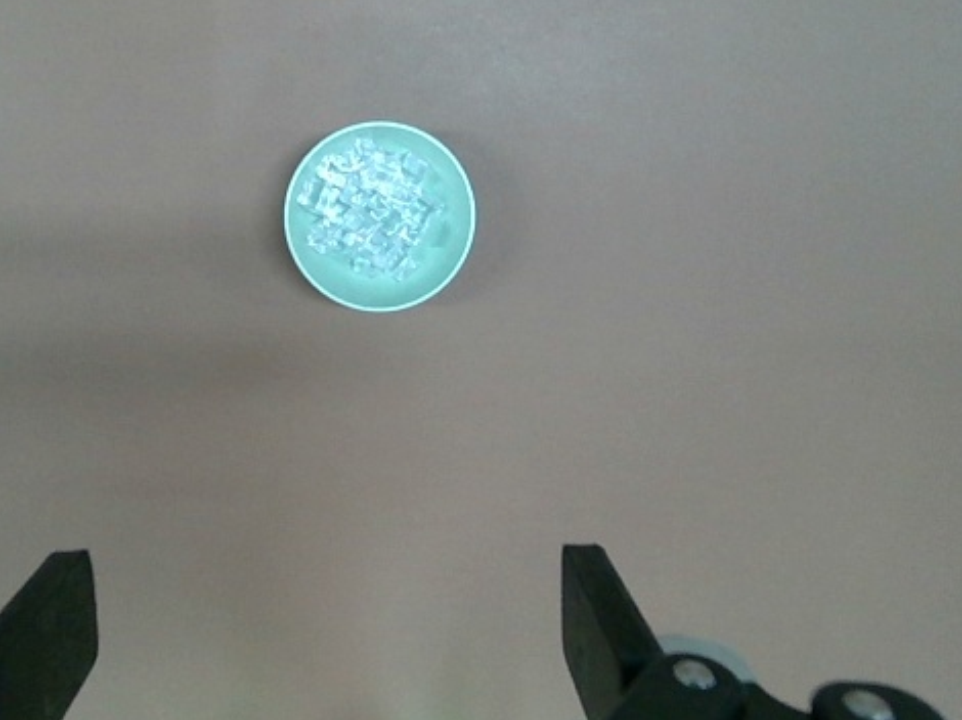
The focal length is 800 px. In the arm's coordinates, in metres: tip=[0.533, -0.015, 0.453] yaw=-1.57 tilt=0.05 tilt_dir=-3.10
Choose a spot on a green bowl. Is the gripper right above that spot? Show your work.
Green bowl: pixel (443, 250)
Where the gripper would land: (359, 254)
Gap right in the picture ≈ 0.062 m
Gap up in the picture ≈ 0.003 m
Picture right, in the arm's axes = (cos(yaw), sin(yaw)) = (cos(-1.57), sin(-1.57)) = (0.001, -1.000)
Picture up, in the arm's axes = (-sin(yaw), cos(yaw)) = (1.000, 0.001)
Move = gap right × picture right + gap up × picture up = 0.062 × (0.001, -1.000) + 0.003 × (1.000, 0.001) = (0.003, -0.062) m
New position = tip + move = (0.533, -0.015) + (0.003, -0.062) = (0.536, -0.077) m
Distance to move = √(0.003² + (-0.062)²) = 0.062 m
Lined up (within 0.02 m)? 0.062 ≥ 0.02, so no
